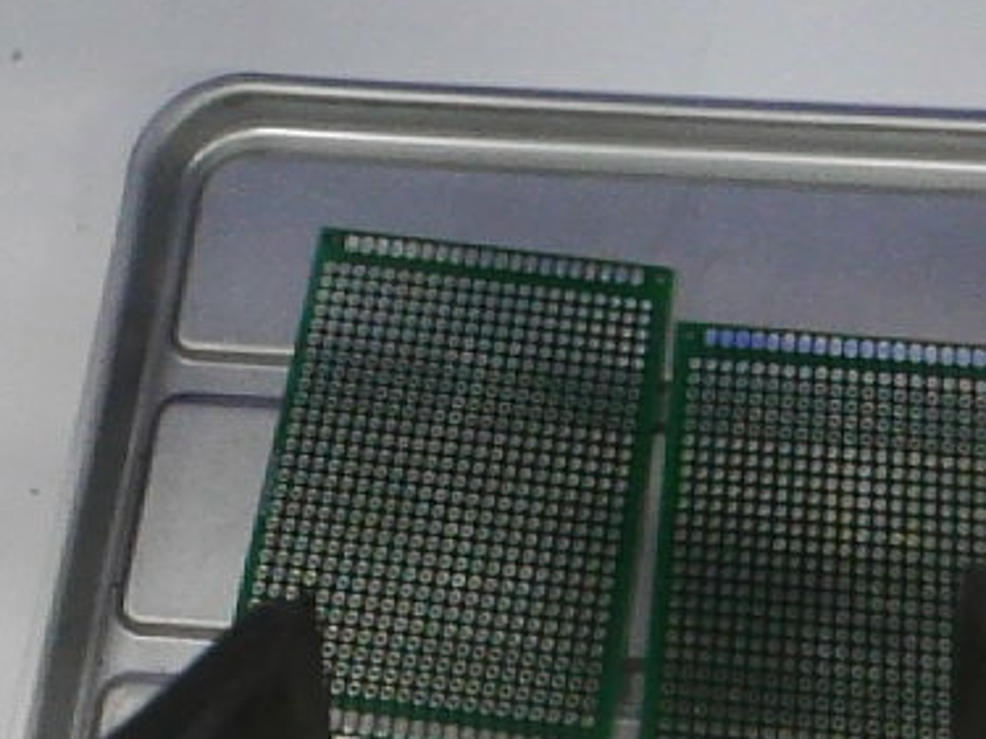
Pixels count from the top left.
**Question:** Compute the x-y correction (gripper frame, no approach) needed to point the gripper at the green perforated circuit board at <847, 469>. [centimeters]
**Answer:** 3.4 right / 2.2 down

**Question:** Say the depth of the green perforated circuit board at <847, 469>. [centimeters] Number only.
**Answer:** 20.7

